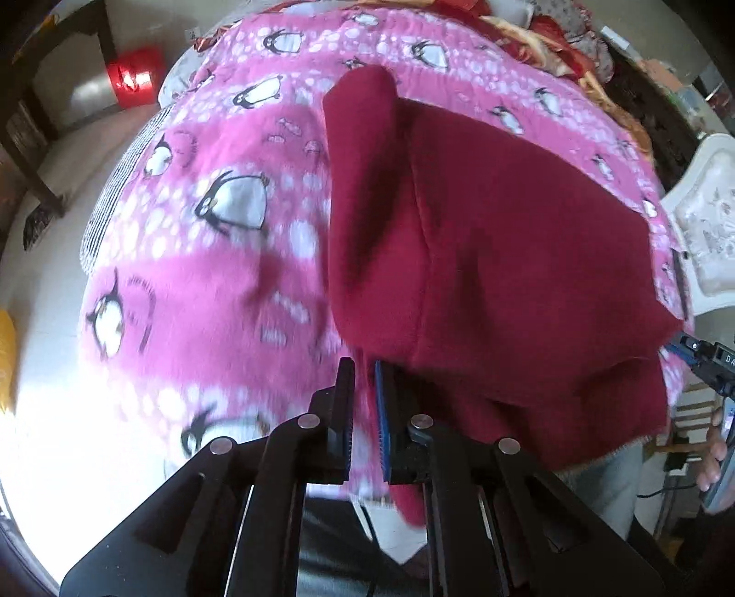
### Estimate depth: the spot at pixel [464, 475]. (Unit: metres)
The camera is 0.055 m from the spot at pixel [464, 475].

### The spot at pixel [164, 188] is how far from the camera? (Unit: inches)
I'd say 6.2 in.

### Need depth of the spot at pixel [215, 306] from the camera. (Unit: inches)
5.1 in from the camera.

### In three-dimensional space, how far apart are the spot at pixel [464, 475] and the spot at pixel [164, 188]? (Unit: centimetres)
Around 23.3 cm.

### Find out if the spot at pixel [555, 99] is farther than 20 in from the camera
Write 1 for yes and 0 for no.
0

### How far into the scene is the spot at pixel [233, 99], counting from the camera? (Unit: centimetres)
Somewhere near 19.2 cm.

